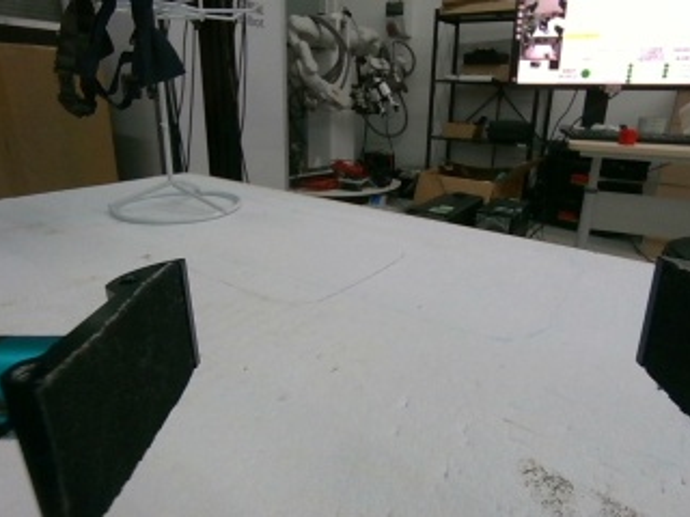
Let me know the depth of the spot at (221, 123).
1366 millimeters
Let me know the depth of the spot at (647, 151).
1189 millimeters
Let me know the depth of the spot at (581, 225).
1686 millimeters
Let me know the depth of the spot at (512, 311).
295 millimeters
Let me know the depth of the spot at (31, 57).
1582 millimeters
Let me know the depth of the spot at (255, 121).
2451 millimeters
